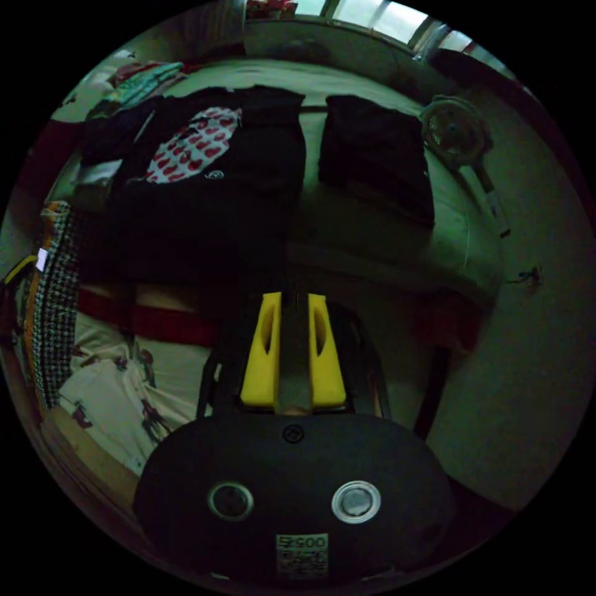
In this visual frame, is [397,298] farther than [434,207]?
Yes

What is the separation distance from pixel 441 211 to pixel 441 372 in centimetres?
97.3

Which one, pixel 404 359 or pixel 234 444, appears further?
pixel 404 359

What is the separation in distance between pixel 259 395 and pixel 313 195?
0.362 metres

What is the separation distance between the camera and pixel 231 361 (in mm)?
72

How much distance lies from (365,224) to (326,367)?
1.135ft

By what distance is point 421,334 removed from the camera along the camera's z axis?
0.761 m

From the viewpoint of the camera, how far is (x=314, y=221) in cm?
32.4

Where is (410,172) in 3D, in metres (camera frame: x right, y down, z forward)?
(0.235, -0.277, 0.263)

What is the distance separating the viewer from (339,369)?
70mm

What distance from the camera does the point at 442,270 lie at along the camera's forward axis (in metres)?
0.366

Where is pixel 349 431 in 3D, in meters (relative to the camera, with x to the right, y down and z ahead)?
(0.016, 0.040, 0.044)

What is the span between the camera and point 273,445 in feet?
0.136

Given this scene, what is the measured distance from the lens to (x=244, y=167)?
0.962 ft

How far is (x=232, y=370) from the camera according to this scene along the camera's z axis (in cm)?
6.9

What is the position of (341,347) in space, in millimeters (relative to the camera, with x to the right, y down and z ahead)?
(20, 21, 80)

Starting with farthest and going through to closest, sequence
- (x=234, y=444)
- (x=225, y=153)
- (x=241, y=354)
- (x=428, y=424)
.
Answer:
(x=428, y=424) > (x=225, y=153) > (x=241, y=354) > (x=234, y=444)

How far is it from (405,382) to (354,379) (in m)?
1.051

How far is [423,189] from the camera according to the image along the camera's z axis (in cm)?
27.8

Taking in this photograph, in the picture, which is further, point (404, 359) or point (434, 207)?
point (404, 359)

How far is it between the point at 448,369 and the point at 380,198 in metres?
1.099

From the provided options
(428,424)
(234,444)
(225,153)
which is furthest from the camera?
(428,424)

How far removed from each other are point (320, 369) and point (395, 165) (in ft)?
1.305
